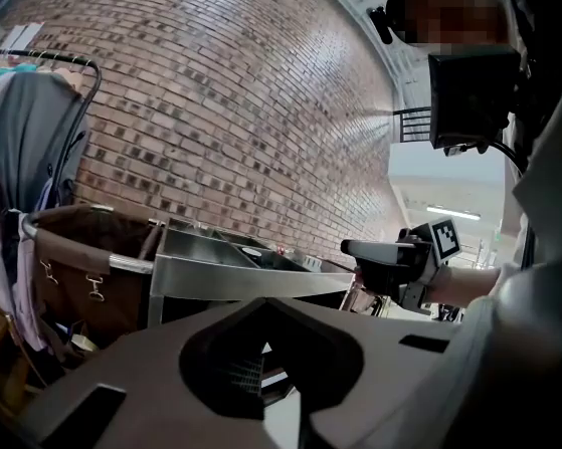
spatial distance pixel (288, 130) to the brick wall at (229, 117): 15.3 inches
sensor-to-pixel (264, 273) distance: 13.2 inches
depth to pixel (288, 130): 34.6 inches
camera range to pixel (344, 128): 49.0 inches
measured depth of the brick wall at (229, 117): 25.5 inches
